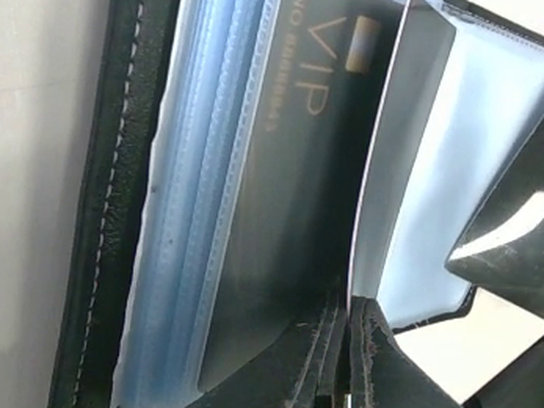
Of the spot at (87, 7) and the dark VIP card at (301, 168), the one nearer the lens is the spot at (87, 7).
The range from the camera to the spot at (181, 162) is 11.6 cm.
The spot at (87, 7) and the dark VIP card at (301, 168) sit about 5.2 cm from each other.
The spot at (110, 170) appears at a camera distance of 11.1 cm.
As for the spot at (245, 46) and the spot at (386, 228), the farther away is the spot at (386, 228).
